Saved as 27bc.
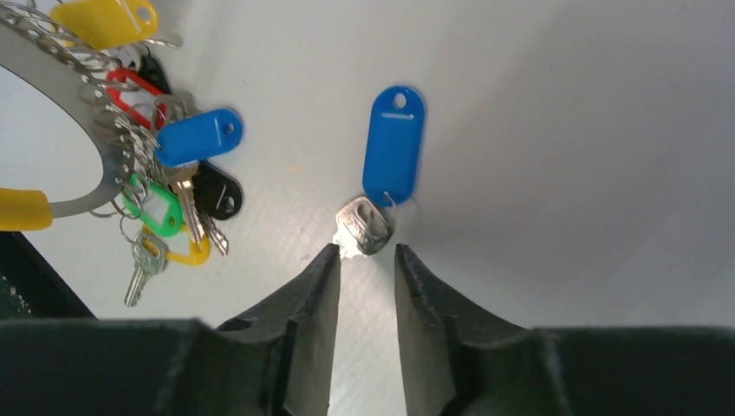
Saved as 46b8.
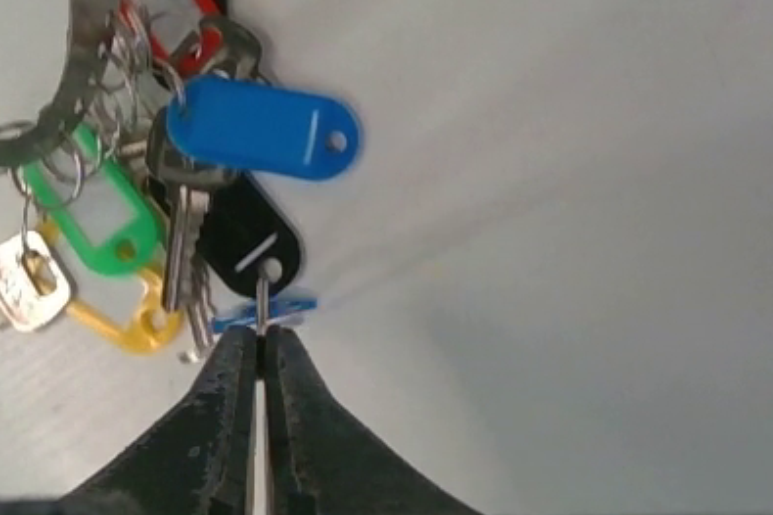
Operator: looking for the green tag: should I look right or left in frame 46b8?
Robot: left
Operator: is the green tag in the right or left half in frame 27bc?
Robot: left
